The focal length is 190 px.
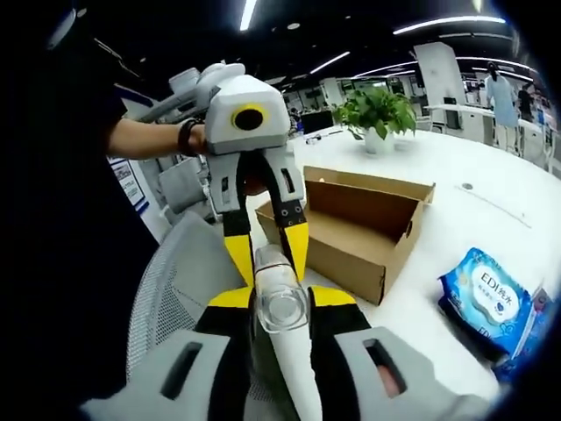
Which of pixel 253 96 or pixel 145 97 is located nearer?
pixel 253 96

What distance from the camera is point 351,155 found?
2.610 ft

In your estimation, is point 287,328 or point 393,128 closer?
point 287,328

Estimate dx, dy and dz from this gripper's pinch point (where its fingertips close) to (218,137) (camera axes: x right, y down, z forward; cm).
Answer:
(-6.4, -11.4, 1.4)

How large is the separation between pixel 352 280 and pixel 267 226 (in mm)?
210

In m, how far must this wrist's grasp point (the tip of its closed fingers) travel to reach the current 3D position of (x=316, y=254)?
0.154

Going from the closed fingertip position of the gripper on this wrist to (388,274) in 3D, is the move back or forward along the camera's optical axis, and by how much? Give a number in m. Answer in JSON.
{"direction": "forward", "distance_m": 0.058}

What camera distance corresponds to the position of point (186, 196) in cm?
202.7

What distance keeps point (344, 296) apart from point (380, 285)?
13.7 centimetres

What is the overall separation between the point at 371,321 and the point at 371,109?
2.236 feet

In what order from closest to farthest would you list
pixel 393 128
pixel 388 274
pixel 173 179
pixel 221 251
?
pixel 388 274, pixel 221 251, pixel 393 128, pixel 173 179

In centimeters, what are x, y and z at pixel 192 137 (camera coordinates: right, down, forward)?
(-12.5, -9.9, 22.6)

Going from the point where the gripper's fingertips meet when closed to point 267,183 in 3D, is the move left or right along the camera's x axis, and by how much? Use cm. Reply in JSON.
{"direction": "left", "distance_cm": 2.5}

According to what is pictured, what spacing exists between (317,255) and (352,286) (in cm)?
7.3

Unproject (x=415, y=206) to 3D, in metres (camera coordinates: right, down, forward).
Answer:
(0.219, -0.001, 0.247)

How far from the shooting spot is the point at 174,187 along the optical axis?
2033 mm

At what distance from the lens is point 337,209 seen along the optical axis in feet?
1.360

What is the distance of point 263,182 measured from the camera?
194 millimetres

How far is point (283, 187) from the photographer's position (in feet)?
0.538

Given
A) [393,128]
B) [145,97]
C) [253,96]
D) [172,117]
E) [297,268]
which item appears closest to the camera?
[253,96]

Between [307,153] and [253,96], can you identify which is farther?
[307,153]

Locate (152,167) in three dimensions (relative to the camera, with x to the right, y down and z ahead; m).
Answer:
(-1.924, -0.601, 2.220)

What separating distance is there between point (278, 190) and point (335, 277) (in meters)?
0.182

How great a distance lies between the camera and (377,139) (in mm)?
669

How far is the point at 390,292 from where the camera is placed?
0.722ft

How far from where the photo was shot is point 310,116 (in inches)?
114.29

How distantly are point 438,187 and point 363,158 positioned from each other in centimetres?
38.8
